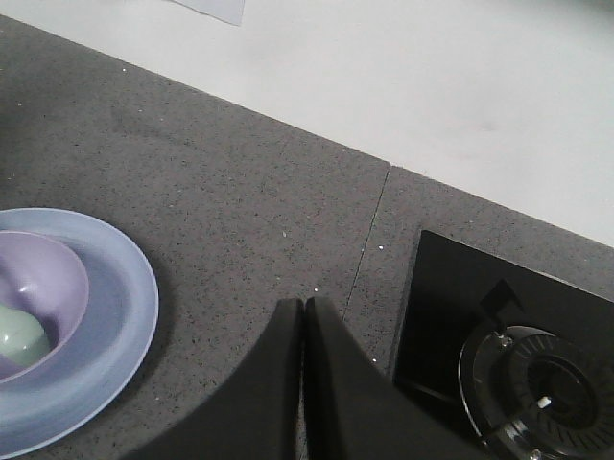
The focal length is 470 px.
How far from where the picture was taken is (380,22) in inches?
21.00

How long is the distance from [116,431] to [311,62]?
17.89 inches

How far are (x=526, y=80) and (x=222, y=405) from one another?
0.522m

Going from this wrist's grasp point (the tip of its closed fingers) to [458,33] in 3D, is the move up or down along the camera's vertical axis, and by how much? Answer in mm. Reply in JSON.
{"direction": "up", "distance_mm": 214}

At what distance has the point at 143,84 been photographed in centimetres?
65.2

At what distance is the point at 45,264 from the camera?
0.404 meters

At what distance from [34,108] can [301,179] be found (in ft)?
1.100

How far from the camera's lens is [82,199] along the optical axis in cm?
50.9

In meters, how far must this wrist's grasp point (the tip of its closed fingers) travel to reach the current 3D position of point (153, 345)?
0.307

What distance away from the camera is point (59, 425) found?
346 millimetres

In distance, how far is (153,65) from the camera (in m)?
0.672

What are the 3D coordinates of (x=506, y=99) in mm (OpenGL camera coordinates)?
(222, 122, -528)

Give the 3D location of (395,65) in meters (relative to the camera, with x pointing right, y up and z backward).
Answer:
(0.107, 0.171, -0.565)

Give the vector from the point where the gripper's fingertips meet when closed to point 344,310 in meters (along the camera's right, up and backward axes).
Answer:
(0.039, -0.070, -0.344)

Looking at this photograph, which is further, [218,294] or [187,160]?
[187,160]

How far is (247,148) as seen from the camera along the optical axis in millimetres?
608

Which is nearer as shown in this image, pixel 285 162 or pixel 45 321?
pixel 45 321

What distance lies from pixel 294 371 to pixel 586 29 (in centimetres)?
47.5

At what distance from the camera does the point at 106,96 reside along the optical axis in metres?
0.621

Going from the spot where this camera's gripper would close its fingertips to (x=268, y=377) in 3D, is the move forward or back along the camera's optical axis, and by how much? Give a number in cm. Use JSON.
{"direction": "back", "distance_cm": 4.1}

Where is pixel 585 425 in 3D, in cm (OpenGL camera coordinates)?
(21.3, -16.5, -36.0)

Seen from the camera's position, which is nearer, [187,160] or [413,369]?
[413,369]

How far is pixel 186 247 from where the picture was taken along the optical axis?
489 millimetres

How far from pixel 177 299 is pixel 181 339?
0.130ft

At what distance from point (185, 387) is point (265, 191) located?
24.7 cm
